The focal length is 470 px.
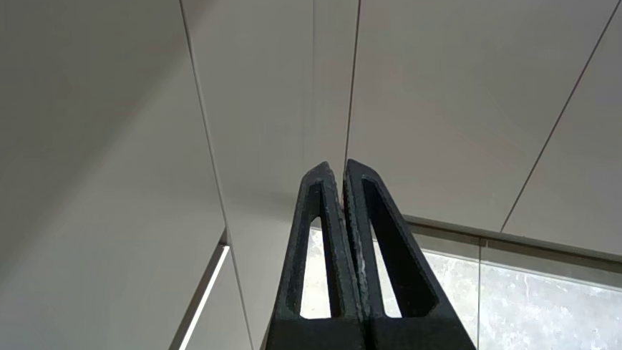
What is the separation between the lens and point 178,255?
36.1 centimetres

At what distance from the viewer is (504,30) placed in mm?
639

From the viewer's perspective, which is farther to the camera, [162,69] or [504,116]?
[504,116]

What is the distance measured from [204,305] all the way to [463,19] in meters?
0.495

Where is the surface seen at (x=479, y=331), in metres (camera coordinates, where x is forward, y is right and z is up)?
(0.889, 0.321, -0.302)

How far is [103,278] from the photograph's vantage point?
0.873ft

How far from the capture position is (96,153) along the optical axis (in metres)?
0.240

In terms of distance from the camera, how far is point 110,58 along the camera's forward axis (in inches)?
9.39

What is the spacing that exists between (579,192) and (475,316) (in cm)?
29.8

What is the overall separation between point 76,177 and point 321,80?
0.561m

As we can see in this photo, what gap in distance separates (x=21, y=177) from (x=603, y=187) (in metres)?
0.846

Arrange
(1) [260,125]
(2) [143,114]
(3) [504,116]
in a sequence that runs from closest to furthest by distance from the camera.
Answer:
1. (2) [143,114]
2. (1) [260,125]
3. (3) [504,116]

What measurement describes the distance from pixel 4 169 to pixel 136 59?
0.102 m

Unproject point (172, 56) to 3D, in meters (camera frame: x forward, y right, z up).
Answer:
(0.301, -0.089, 0.075)

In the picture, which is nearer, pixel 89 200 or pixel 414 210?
pixel 89 200

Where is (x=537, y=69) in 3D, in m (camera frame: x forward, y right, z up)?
(0.668, 0.314, 0.147)

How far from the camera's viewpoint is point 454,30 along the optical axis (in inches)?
25.80

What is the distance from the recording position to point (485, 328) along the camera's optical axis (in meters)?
0.887

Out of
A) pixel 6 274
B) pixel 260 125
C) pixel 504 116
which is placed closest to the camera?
pixel 6 274

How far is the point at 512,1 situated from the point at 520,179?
1.055 ft

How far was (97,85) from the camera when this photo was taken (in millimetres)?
233

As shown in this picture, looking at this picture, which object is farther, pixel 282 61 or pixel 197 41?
pixel 282 61

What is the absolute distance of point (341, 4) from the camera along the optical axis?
2.179ft
